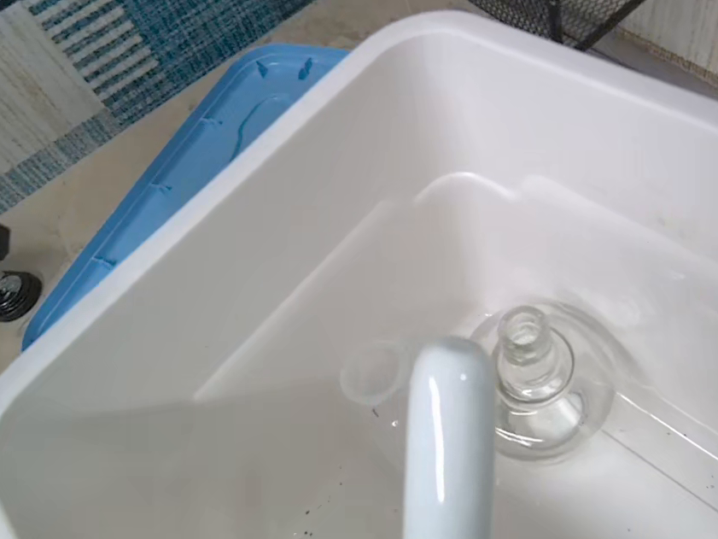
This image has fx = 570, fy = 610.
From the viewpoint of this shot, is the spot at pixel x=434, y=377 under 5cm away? No.
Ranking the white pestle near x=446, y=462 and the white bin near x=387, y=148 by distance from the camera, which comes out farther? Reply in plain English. Measured from the camera, the farther of the white pestle near x=446, y=462 and the white bin near x=387, y=148 is the white bin.
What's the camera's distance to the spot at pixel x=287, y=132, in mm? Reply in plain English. The distance from the camera to the spot at pixel x=287, y=132 is 231mm.
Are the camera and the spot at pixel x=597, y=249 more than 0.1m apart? Yes.
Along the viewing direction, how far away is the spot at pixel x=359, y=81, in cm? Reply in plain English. Relative to the camera, the spot at pixel x=359, y=81 sits at a depth of 23.8cm.
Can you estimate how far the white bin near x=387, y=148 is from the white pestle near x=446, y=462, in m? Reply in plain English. As the crow flies, the white pestle near x=446, y=462 to the white bin near x=387, y=148 is 0.193m.
